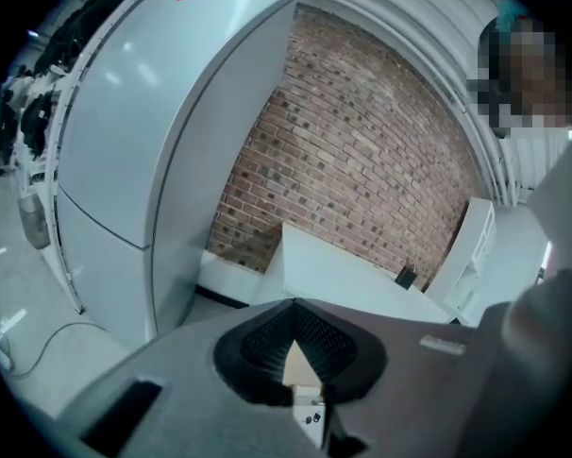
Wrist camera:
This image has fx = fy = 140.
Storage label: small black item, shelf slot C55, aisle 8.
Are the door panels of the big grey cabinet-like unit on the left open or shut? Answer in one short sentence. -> The door panels look shut.
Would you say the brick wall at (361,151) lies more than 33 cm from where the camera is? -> yep
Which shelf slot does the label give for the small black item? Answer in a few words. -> Shelf slot C55.
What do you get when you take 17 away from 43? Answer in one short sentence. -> Taking 17 away from 43 leaves 26.
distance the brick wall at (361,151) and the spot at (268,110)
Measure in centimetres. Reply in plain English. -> The Euclidean distance from the brick wall at (361,151) to the spot at (268,110) measures 61 cm.
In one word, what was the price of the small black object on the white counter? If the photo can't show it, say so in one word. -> Unknown
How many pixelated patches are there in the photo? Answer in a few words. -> Just one.
